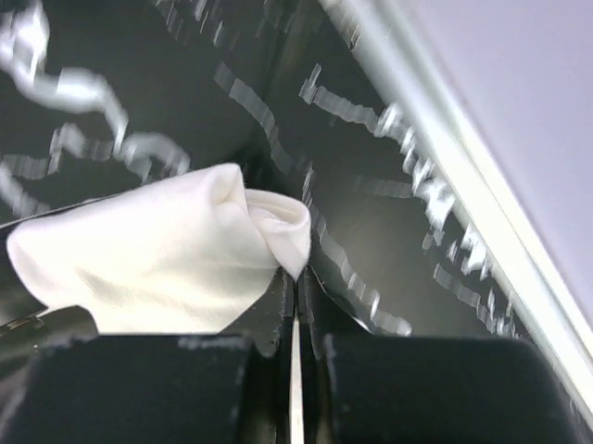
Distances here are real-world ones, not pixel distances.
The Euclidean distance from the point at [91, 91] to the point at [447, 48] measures 16.5 centimeters.
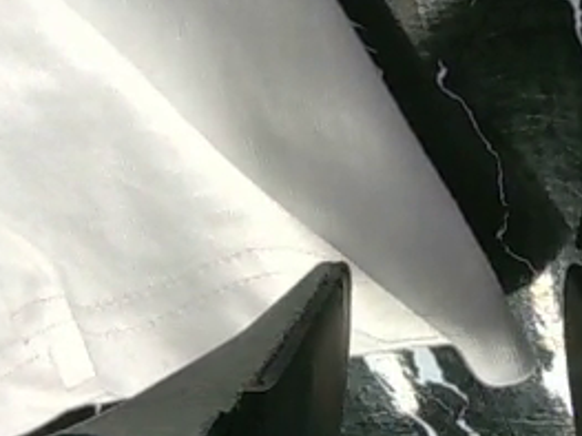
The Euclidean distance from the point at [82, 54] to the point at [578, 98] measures 8.2 centimeters.
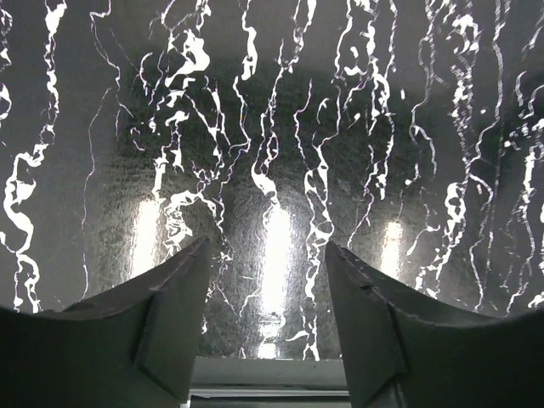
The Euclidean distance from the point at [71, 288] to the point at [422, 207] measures 36.0 centimeters.
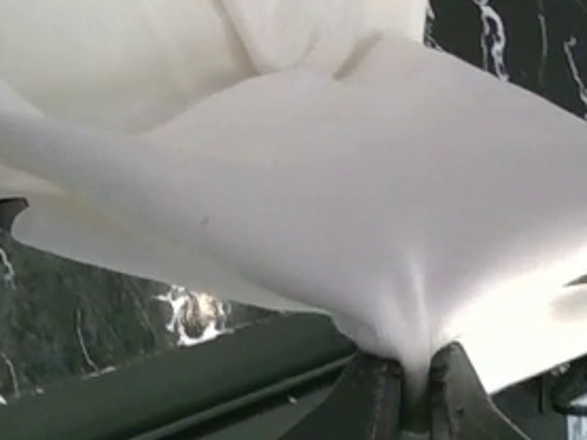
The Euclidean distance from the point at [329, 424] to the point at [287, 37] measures 28.1 centimeters.
